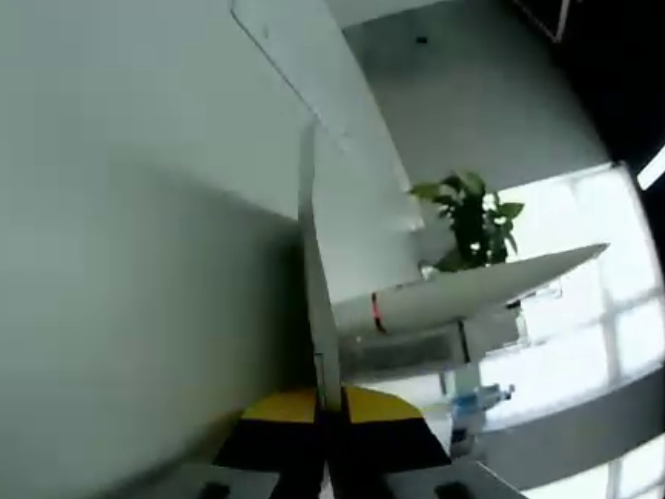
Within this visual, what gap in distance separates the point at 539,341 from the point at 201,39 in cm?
251.9

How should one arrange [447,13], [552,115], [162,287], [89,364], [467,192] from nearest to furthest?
[89,364] → [162,287] → [467,192] → [552,115] → [447,13]

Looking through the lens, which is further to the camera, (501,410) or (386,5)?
(386,5)

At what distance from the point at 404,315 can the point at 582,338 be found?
2.52 meters

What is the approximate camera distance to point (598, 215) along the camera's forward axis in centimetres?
191.8

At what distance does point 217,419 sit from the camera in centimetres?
10.0

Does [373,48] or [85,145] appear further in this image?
[373,48]

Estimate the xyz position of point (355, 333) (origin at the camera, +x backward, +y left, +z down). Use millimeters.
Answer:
(-190, -14, 51)

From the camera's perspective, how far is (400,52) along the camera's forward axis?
8.820 ft

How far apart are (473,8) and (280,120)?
3721mm

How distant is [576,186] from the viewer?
6.610 feet

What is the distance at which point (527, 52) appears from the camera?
228.7 centimetres

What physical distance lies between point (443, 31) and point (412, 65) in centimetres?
58.6

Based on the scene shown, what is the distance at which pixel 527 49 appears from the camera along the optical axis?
229.0cm

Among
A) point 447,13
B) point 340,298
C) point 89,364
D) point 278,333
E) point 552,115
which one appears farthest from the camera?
point 447,13

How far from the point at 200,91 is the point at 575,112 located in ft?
10.23

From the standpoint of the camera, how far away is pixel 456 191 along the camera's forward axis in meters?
0.92

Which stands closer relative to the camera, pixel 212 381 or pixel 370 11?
pixel 212 381

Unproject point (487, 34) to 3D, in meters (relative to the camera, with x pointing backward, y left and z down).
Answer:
(-2.441, -1.542, -2.121)

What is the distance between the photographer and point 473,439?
191.0 cm

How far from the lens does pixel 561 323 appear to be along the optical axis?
190.9cm

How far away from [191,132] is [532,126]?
2855mm

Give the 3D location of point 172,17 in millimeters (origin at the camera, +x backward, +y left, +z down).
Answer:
(-120, 82, -117)
